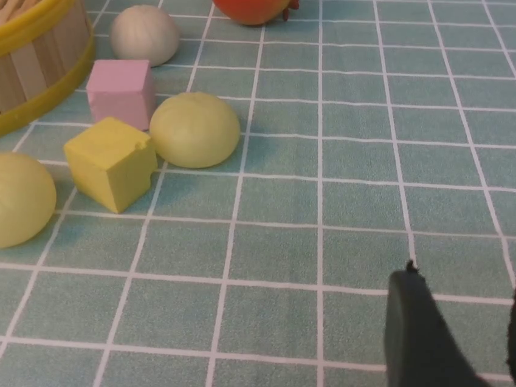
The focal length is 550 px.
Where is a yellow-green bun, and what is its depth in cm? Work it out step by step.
Position in the image: (195, 129)
Edge pixels: (149, 130), (240, 130)
Size in pixels = 240 - 149 = 91 px
Real size: about 5.5 cm
Depth = focal length * real size / size in pixels = 550 * 5.5 / 91 = 33.2 cm
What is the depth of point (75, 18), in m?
0.39
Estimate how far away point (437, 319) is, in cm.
9.0
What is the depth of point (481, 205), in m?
0.32
